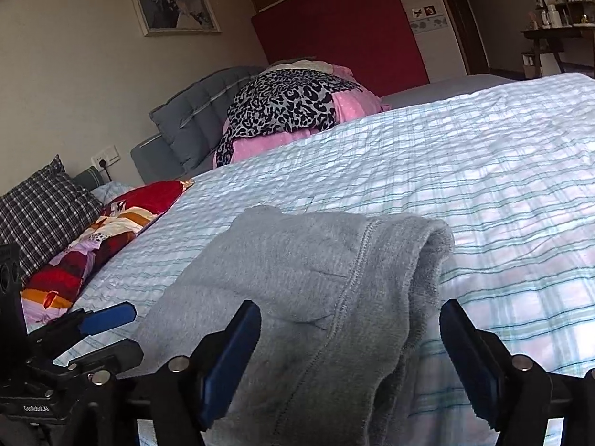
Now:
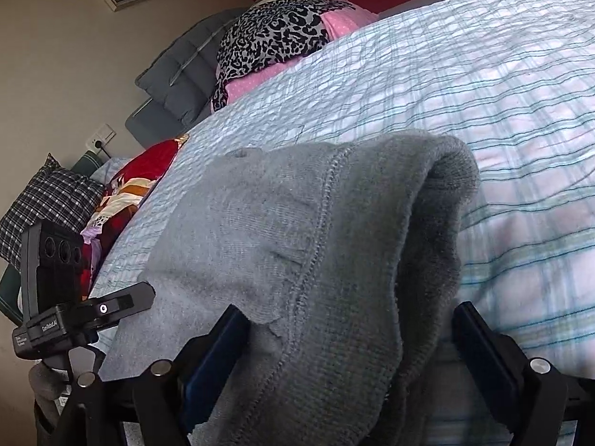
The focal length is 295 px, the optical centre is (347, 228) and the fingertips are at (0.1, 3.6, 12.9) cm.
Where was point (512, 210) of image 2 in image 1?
[475, 272]
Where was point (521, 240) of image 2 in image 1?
[479, 287]
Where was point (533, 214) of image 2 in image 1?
[488, 274]
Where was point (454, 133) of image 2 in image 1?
[440, 218]
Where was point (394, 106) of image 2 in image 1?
[393, 193]
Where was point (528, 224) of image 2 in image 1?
[485, 279]
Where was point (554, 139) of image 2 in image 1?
[512, 227]
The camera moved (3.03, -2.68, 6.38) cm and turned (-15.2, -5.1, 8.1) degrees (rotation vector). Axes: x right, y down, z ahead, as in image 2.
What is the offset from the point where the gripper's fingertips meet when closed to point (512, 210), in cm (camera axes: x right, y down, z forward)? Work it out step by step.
In image 1: (475, 272)
Lens distortion: too large to triangulate
Estimated depth ≈ 13.3 cm
Right of the camera ≈ 8.4 cm
Down from the camera ≈ -0.9 cm
Offset = (right, down, depth) - fingertips = (8.4, -0.9, 13.3) - (0.1, 3.6, 12.9) = (8.3, -4.5, 0.4) cm
Between the fingers? no
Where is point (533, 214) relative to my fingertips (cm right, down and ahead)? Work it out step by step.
In image 1: (488, 274)
Lens distortion: too large to triangulate
Estimated depth ≈ 12.3 cm
Right of the camera ≈ 9.1 cm
Down from the camera ≈ -0.7 cm
Offset = (right, down, depth) - fingertips = (9.1, -0.7, 12.3) - (0.1, 3.6, 12.9) = (9.0, -4.3, -0.6) cm
Between the fingers? no
